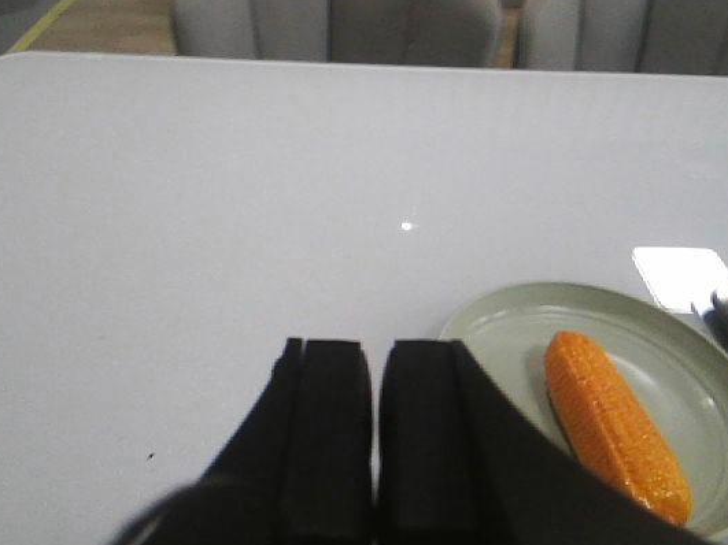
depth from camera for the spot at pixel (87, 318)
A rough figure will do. 48 cm
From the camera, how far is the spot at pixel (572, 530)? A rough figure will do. 7 cm
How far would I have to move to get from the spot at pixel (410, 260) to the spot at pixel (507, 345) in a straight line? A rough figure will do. 12 cm
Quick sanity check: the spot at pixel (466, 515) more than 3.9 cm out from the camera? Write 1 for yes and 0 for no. 1
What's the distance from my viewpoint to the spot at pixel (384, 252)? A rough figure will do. 55 cm
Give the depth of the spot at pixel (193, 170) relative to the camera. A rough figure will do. 63 cm
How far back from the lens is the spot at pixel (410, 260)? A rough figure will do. 54 cm
